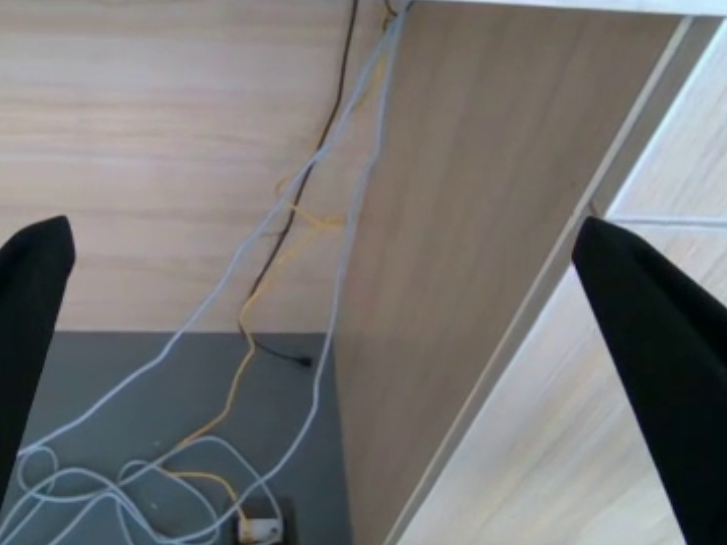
<question>Please identify which of the spot at x=556, y=430 and the spot at x=297, y=485 is nearest the camera.</question>
<answer>The spot at x=556, y=430.</answer>
<question>Please identify which of the spot at x=715, y=233 and the spot at x=263, y=225 is nearest the camera.</question>
<answer>The spot at x=715, y=233.</answer>
<question>Please identify which of the spot at x=273, y=164 and the spot at x=116, y=394 is nearest the camera.</question>
<answer>The spot at x=273, y=164.</answer>
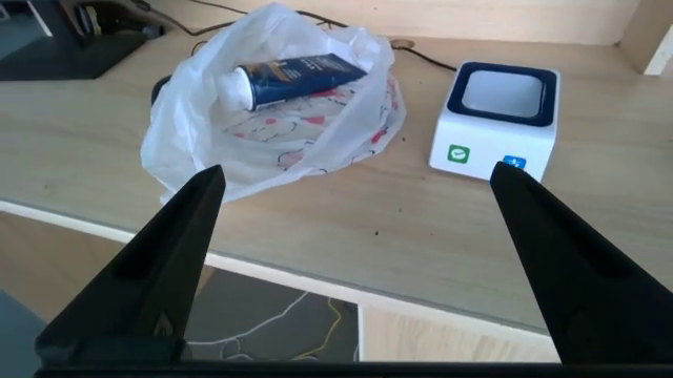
<question>Please identify which of the spot at x=462, y=193 and the spot at x=164, y=287 is nearest the camera.</question>
<answer>The spot at x=164, y=287.</answer>
<question>Please identify which of the spot at x=593, y=263 and the spot at x=288, y=191 is nearest the camera.</question>
<answer>The spot at x=593, y=263.</answer>
<question>Please identify which of the spot at x=647, y=327 and the spot at x=138, y=86 is nearest the camera.</question>
<answer>The spot at x=647, y=327.</answer>
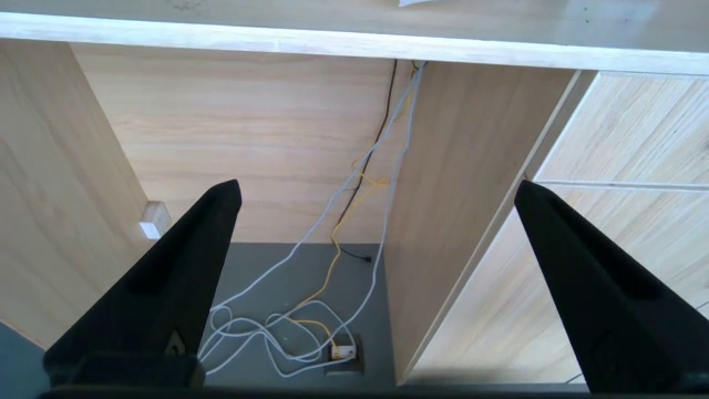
<question>Please identify which of the spot at x=336, y=221 and the spot at x=161, y=171 is nearest the camera.</question>
<answer>The spot at x=161, y=171.</answer>
<question>Please identify which of the spot at x=22, y=314 and the spot at x=300, y=256 is nearest the camera.</question>
<answer>The spot at x=22, y=314.</answer>
<question>Please identify which of the spot at x=507, y=215 and the spot at x=289, y=249 is nearest the camera.</question>
<answer>The spot at x=507, y=215.</answer>
